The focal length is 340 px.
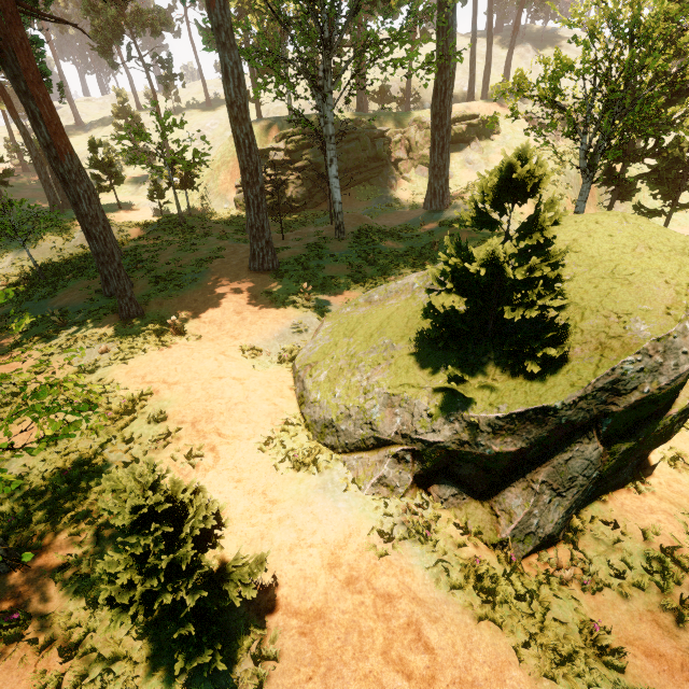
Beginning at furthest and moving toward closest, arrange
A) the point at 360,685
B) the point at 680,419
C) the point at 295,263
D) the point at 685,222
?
the point at 685,222 → the point at 295,263 → the point at 680,419 → the point at 360,685

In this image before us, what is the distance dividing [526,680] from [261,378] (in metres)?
8.88

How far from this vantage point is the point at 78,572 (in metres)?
6.40

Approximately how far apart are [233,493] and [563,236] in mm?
10413

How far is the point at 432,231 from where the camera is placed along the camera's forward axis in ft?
77.2

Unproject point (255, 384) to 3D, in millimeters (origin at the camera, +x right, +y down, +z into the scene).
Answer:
(-2769, 1259, 10742)

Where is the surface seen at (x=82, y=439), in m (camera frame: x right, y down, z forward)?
(-6.79, 2.47, 8.93)

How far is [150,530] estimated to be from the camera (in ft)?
13.3

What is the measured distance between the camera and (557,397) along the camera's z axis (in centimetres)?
606

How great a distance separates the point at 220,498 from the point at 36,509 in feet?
12.2

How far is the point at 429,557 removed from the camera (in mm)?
6504

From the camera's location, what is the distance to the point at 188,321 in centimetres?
1452

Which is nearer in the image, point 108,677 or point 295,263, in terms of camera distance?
point 108,677

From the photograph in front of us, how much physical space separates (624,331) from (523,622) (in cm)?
539

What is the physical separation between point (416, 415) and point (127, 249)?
947 inches

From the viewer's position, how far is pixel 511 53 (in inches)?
1933

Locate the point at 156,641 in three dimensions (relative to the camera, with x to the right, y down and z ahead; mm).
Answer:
(-3042, 4802, 5578)

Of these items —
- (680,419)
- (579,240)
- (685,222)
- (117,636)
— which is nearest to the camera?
(117,636)

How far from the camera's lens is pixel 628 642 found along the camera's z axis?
5.86 metres

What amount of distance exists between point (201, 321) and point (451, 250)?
1112cm

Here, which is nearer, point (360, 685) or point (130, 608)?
point (130, 608)

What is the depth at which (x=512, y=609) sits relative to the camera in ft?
19.3

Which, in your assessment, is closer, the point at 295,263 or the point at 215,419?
the point at 215,419
